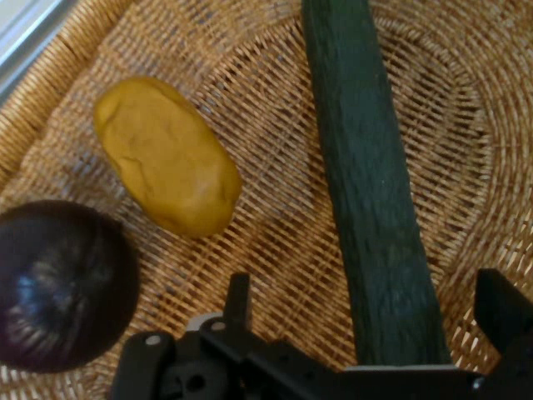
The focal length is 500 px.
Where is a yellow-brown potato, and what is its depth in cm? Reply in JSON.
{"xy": [166, 157], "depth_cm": 23.8}
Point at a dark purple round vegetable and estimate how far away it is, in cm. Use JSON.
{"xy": [58, 282], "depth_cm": 22.0}
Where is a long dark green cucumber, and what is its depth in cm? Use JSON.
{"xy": [371, 209], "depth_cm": 21.8}
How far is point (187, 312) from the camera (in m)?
0.277
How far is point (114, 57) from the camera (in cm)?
27.6
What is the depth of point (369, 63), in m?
0.246
